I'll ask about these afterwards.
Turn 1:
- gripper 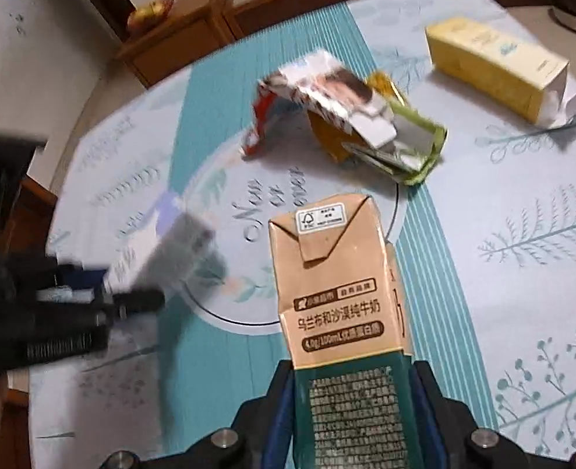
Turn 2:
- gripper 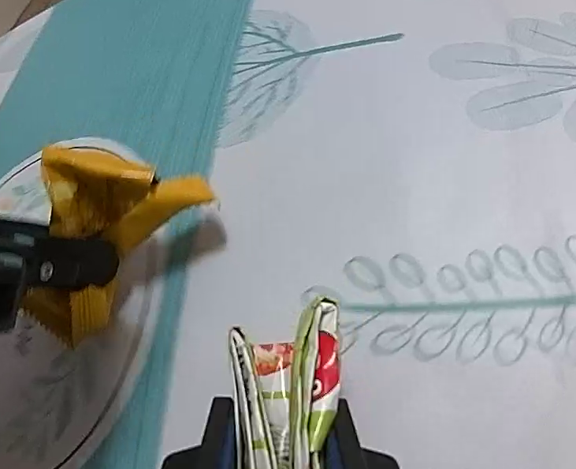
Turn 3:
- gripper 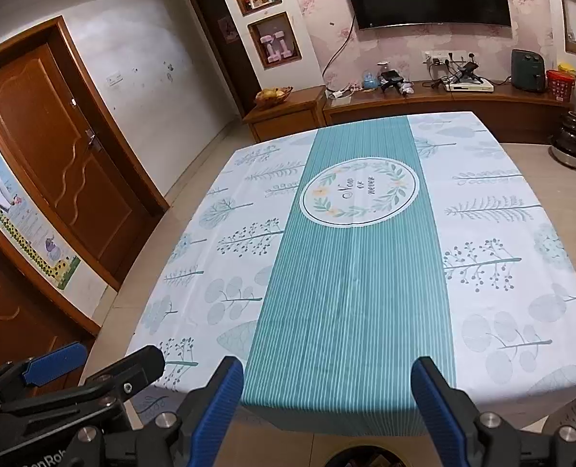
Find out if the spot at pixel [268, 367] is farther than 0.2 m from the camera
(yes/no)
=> Yes.
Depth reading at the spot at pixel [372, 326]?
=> Roughly 0.284 m.
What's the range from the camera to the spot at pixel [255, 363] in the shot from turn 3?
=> Roughly 0.302 m.
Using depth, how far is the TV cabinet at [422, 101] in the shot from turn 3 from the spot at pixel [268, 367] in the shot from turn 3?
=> Roughly 1.725 m.
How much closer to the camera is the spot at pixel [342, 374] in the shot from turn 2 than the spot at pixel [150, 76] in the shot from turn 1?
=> 1.270 m.
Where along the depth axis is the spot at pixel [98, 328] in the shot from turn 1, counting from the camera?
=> Roughly 0.167 m.
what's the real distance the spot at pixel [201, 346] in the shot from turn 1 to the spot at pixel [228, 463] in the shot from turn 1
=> Roughly 0.177 m.
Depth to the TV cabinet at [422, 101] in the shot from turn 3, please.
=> Roughly 1.498 m.
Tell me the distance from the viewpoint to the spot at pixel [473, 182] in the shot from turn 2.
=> Roughly 0.159 m.
